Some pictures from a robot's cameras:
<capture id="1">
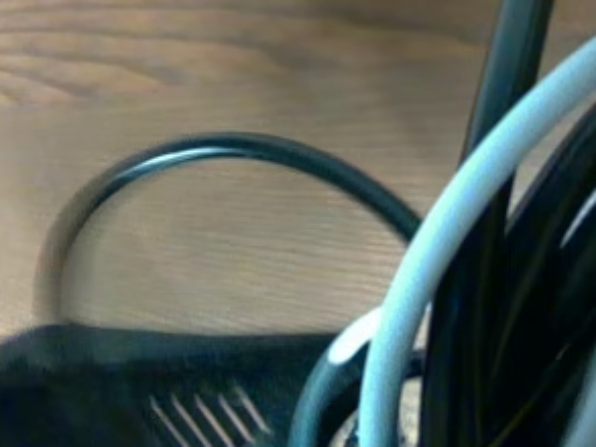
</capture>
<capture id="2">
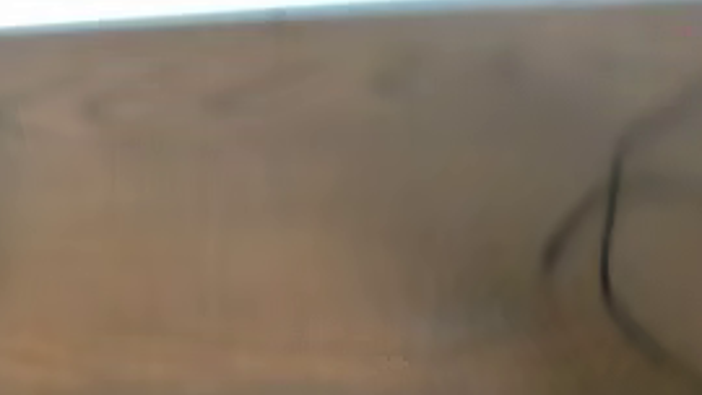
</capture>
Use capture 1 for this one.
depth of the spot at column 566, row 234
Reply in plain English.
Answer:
Maybe 8.7 centimetres.
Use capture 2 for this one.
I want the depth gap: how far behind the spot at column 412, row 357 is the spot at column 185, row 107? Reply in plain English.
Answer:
13.5 centimetres, approximately.
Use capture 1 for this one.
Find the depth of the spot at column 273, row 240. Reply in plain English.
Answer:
32.2 centimetres.
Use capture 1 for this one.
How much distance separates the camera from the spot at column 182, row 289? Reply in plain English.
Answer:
The camera is 39.0 centimetres from the spot at column 182, row 289.
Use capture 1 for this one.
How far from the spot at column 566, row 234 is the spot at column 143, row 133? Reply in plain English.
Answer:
Close to 31.0 centimetres.
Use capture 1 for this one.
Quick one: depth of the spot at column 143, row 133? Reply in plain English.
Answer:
The spot at column 143, row 133 sits about 37.0 centimetres away.
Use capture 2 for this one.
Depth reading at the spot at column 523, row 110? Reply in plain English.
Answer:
Approximately 66.7 centimetres.
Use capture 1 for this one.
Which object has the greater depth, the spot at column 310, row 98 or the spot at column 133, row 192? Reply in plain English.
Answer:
Farther: the spot at column 133, row 192
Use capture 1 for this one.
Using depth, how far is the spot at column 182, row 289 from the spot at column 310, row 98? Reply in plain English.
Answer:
Roughly 15.8 centimetres.
